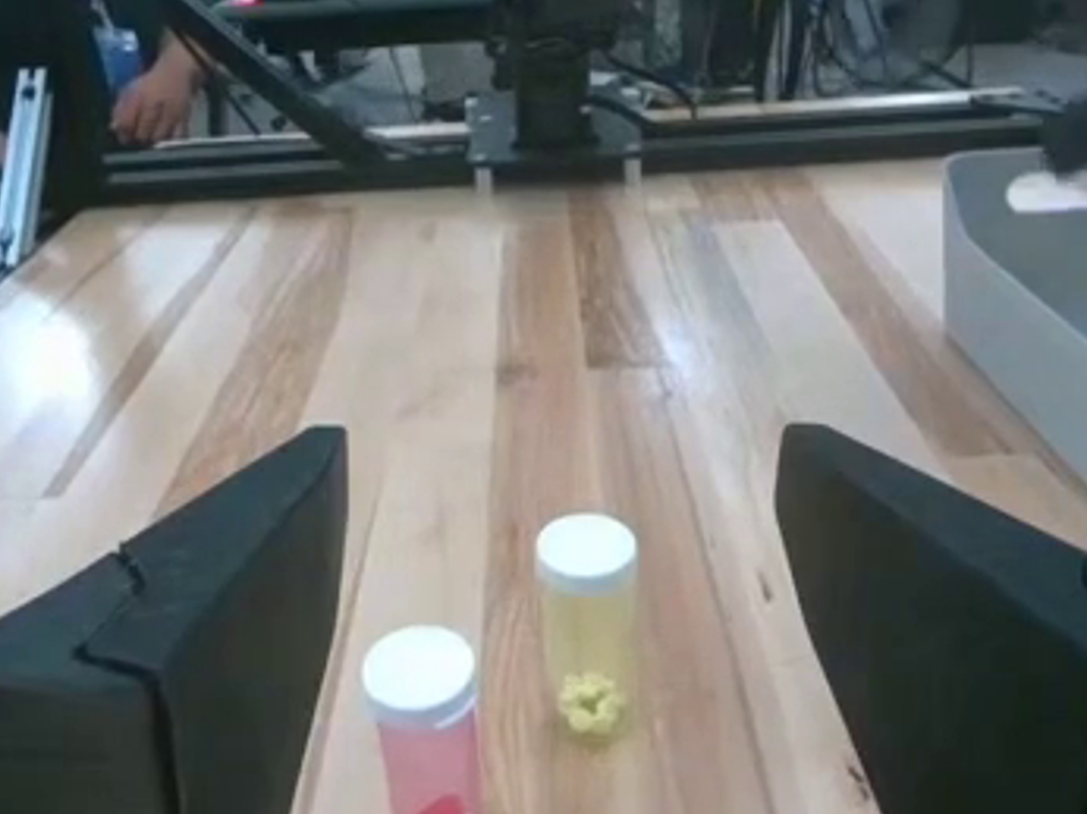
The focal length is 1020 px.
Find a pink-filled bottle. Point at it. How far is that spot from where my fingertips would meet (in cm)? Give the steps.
Where the fingertips would meet: at (565, 460), depth ≈ 10.9 cm
Pink-filled bottle: at (419, 671), depth ≈ 23.5 cm
Ahead = object depth - fingertip depth = 23.5 - 10.9 = 12.6 cm
Right of the fingertips ≈ -2.1 cm
Down from the fingertips ≈ 7.0 cm
Total distance = sqrt(ahead^2 + right^2 + down^2) = sqrt(12.6^2 + (-2.1)^2 + 7.0^2) = 14.6 cm
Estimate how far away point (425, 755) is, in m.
0.234
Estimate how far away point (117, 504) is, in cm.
41.1
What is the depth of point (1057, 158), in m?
0.321
